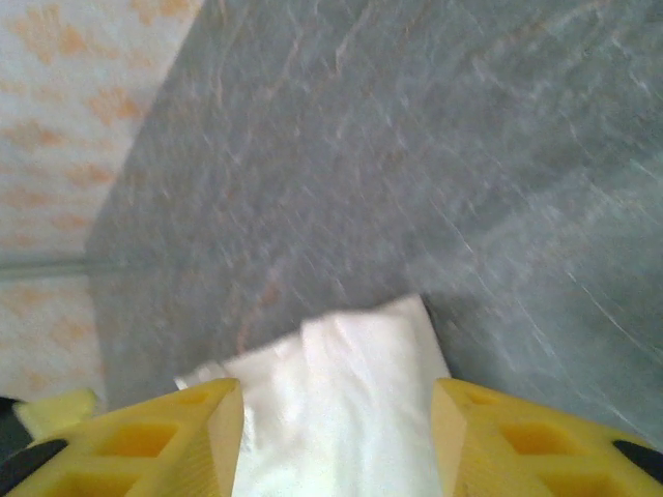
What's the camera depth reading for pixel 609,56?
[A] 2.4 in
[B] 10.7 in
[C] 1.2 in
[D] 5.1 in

[D] 5.1 in

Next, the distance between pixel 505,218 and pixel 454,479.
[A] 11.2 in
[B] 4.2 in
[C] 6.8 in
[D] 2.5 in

[B] 4.2 in

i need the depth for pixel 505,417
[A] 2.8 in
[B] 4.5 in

[A] 2.8 in

